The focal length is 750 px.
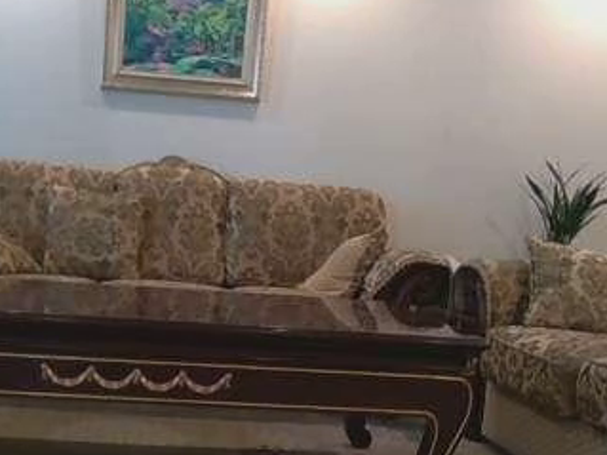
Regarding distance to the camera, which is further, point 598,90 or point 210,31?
point 598,90

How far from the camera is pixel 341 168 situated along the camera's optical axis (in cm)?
395.3

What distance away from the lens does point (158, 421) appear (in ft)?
8.591

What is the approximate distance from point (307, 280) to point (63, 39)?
5.567 feet

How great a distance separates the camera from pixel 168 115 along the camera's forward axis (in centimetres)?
379.3

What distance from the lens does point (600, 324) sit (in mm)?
2578

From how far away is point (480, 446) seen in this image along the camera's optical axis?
271.1cm

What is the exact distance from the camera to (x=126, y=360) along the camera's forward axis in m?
1.724

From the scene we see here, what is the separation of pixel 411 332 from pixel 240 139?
7.171ft

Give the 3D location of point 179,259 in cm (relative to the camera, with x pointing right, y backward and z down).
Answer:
(-58.1, -346.5, 15.3)

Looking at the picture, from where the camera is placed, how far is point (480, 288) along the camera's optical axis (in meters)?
2.816

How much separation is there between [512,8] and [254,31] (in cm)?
134.3

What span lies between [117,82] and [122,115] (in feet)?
0.522

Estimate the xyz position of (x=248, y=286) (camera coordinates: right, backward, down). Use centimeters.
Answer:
(-26.2, -349.4, 27.9)

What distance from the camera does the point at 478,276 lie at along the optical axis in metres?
2.821

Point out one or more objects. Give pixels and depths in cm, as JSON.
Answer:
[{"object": "table", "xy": [132, 311], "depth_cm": 184.7}]

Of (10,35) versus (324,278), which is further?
(10,35)

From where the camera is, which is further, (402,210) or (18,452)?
(402,210)
